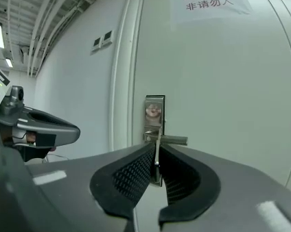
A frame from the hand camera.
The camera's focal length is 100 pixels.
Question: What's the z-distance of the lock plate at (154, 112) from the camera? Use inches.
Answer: approximately 12.8 inches

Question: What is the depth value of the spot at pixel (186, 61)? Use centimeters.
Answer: approximately 26.1 centimeters

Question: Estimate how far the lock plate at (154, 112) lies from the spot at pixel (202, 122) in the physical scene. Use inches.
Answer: approximately 5.7 inches

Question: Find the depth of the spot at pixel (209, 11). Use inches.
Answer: approximately 7.5 inches

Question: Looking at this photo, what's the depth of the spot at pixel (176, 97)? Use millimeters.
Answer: approximately 289 millimeters

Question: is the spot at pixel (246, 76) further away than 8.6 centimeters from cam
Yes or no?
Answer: yes

